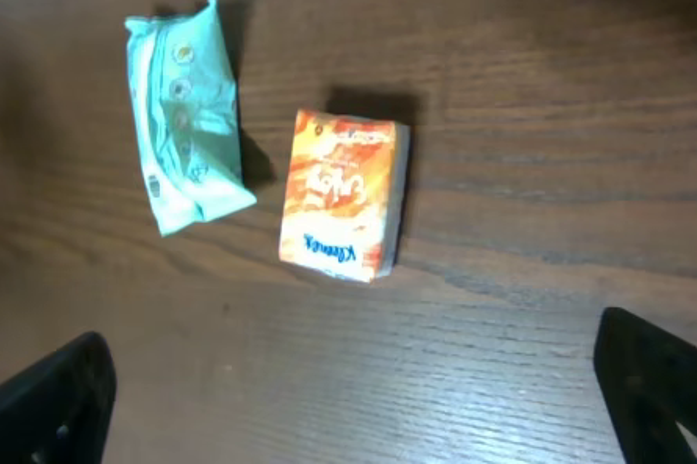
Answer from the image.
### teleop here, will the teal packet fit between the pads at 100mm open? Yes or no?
yes

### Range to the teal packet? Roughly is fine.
270mm

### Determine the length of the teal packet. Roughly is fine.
112mm

